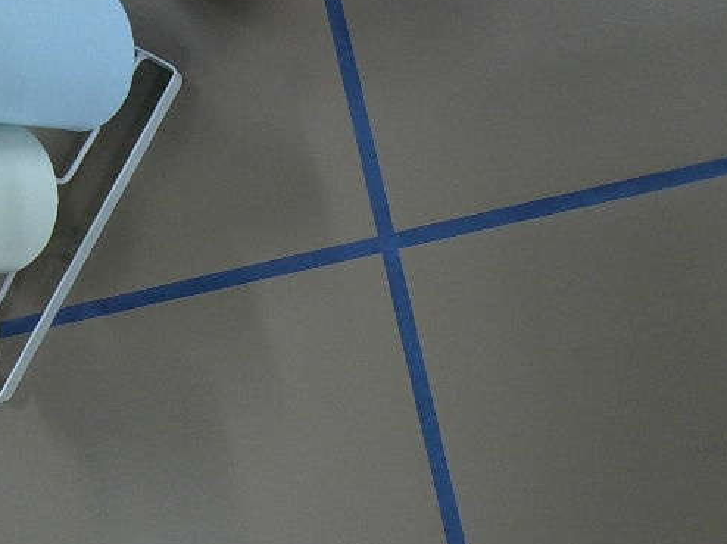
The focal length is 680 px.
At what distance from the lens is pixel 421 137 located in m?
0.405

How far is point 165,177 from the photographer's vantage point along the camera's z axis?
16.03 inches

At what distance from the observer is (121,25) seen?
12.00 inches

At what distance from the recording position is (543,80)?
0.405 m

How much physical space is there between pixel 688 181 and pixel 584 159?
0.058 metres

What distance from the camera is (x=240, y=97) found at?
409 mm

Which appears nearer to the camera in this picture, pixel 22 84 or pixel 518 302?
pixel 22 84

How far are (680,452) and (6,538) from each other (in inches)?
15.57

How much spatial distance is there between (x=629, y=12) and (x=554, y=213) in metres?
0.125

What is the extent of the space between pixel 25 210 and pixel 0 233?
0.049ft

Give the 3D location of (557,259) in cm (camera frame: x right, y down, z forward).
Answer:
(11.0, -0.7, 40.0)

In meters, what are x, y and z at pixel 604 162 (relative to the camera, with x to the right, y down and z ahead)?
(0.137, -0.063, 0.402)

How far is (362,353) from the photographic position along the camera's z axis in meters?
0.399

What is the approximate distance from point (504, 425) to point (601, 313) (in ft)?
0.276

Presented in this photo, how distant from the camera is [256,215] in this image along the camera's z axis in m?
0.405

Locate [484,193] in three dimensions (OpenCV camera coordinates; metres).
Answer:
(0.070, -0.046, 0.403)

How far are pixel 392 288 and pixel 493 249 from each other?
0.206 feet

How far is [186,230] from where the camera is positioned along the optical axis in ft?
1.329

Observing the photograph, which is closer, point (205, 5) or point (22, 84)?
point (22, 84)

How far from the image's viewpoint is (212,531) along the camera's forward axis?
39.6cm
